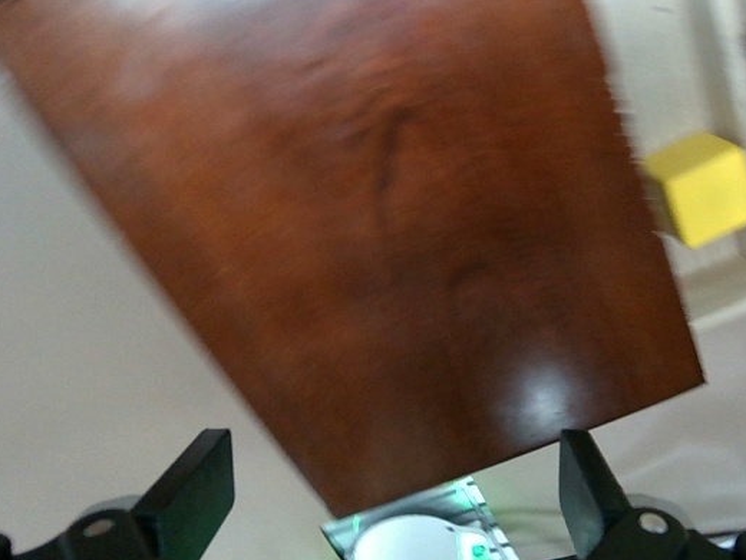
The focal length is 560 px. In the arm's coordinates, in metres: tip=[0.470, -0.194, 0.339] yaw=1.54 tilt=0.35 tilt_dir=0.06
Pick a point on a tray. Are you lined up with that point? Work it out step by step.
Tray: pixel (673, 12)
Spot straight below the gripper: (401, 241)
Gap right in the picture: about 0.167 m
Gap up in the picture: about 0.102 m
Picture right, in the arm's axes = (cos(yaw), sin(yaw)) = (cos(1.54), sin(1.54)) = (0.031, 1.000)
Picture up, in the arm's axes = (-sin(yaw), cos(yaw)) = (-1.000, 0.031)
Move = gap right * picture right + gap up * picture up = 0.167 * (0.031, 1.000) + 0.102 * (-1.000, 0.031) = (-0.097, 0.170) m
New position = tip + move = (0.470, -0.194) + (-0.097, 0.170) = (0.373, -0.024) m
Distance to move = sqrt((-0.097)^2 + 0.170^2) = 0.196 m
Lined up (within 0.02 m)? 0.196 >= 0.02, so no
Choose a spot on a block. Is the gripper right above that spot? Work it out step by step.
Block: pixel (706, 187)
Spot straight below the gripper: (401, 241)
Gap right in the picture: about 0.187 m
Gap up in the picture: about 0.004 m
Picture right, in the arm's axes = (cos(yaw), sin(yaw)) = (cos(1.54), sin(1.54)) = (0.031, 1.000)
Picture up, in the arm's axes = (-sin(yaw), cos(yaw)) = (-1.000, 0.031)
Move = gap right * picture right + gap up * picture up = 0.187 * (0.031, 1.000) + 0.004 * (-1.000, 0.031) = (0.002, 0.187) m
New position = tip + move = (0.470, -0.194) + (0.002, 0.187) = (0.472, -0.007) m
Distance to move = sqrt(0.002^2 + 0.187^2) = 0.187 m
Lined up (within 0.02 m)? 0.187 >= 0.02, so no
